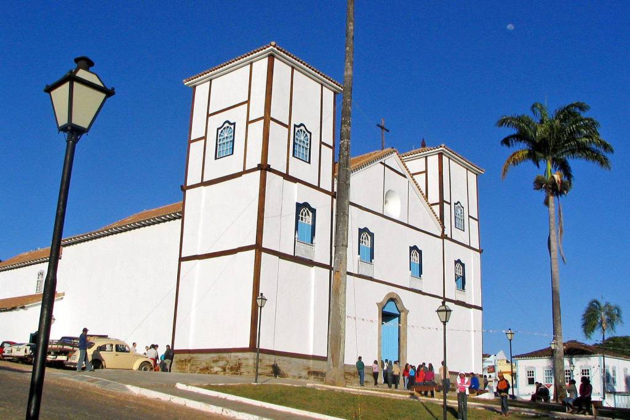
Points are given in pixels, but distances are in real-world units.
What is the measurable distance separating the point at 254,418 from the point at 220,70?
17.7m

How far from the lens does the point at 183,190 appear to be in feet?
92.8

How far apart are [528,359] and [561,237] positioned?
66.3 feet

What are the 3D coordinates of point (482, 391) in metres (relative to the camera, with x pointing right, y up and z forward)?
(6.12, -6.62, 24.67)

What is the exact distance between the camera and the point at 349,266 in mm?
28562

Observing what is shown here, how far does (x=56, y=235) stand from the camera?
221 inches

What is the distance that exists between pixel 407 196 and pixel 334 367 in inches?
575

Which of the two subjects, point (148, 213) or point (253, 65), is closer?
point (253, 65)

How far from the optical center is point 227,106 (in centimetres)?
2759

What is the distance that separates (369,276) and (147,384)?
13463mm

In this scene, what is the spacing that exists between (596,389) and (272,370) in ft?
98.7

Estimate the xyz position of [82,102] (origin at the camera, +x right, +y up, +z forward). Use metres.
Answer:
(-1.93, 0.89, 5.62)

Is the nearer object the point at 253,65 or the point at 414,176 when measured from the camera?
the point at 253,65

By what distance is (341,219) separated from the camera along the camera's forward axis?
21.1m

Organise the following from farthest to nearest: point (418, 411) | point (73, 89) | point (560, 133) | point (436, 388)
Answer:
point (560, 133)
point (436, 388)
point (418, 411)
point (73, 89)

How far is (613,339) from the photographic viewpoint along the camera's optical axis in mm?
71062

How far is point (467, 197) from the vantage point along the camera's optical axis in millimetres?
37625

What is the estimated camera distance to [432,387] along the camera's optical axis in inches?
837

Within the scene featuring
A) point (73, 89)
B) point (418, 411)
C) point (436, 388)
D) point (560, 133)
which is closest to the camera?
point (73, 89)

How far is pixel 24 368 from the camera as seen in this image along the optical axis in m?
22.0

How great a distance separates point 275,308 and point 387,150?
1115cm

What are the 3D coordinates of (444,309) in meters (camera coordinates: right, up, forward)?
(3.44, -2.65, 17.95)
